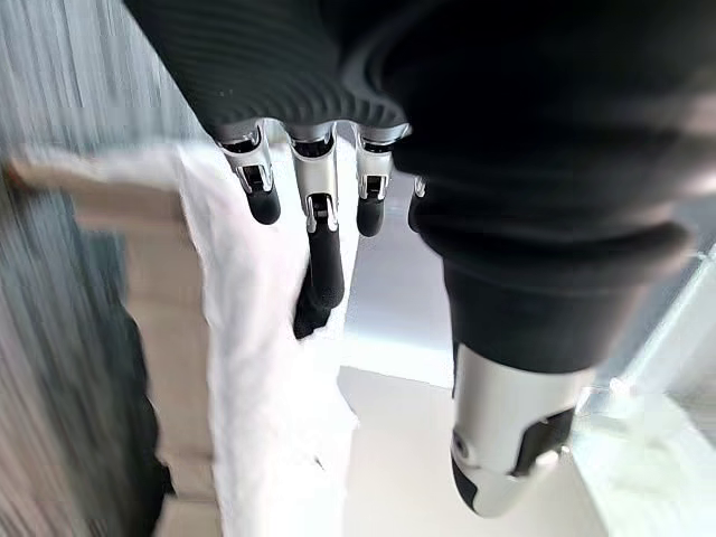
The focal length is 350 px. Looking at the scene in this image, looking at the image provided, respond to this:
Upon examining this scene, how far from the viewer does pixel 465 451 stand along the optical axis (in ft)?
0.313

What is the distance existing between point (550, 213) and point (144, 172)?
0.653m

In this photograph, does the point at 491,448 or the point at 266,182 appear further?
the point at 266,182

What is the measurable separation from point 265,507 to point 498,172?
1146 millimetres

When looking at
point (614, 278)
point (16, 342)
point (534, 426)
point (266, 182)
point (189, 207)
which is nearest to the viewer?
point (614, 278)

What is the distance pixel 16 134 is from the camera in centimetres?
62.3

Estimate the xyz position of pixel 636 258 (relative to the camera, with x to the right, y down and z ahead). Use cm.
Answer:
(4.7, -0.5, 6.1)

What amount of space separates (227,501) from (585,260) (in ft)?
3.804

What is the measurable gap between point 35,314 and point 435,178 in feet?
3.244

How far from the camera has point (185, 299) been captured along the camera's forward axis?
27.29 inches

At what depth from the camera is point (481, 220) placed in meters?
0.071

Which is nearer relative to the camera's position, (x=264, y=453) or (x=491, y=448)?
(x=491, y=448)

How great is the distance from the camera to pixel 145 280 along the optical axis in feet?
2.233

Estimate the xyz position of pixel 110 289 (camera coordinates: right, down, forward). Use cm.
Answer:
(-67.7, 0.1, 93.7)

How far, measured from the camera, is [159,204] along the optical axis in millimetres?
588

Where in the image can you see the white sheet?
(258, 368)

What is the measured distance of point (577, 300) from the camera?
67 millimetres

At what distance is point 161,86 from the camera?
942mm
